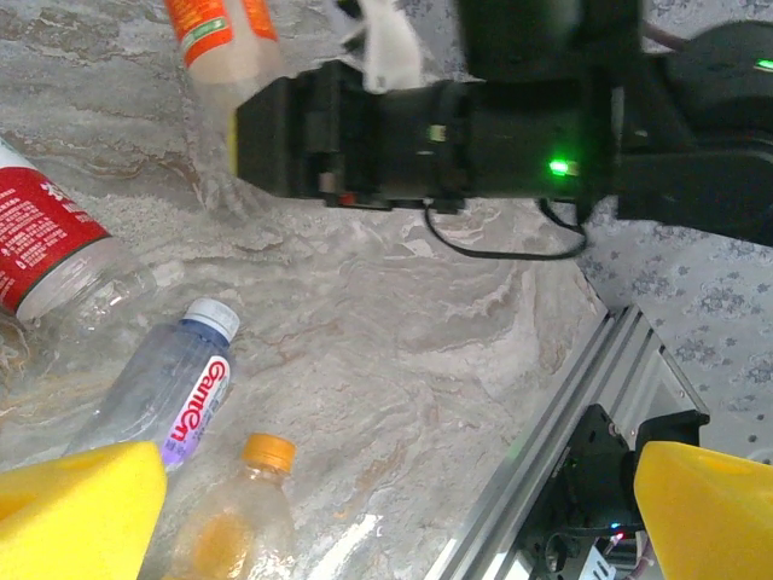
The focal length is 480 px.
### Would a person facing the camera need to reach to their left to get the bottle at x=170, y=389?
no

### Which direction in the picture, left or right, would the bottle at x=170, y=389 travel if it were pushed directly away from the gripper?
left

